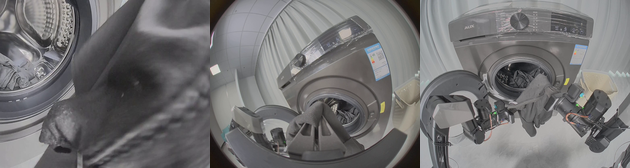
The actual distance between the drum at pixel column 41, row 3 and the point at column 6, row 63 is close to 298 millimetres.
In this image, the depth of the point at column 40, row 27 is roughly 353 millimetres.
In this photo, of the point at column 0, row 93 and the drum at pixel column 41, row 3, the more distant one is the drum at pixel column 41, row 3.
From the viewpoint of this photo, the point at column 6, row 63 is 232 millimetres away.
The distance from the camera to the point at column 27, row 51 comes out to 374 millimetres.
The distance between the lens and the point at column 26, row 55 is 391 millimetres.
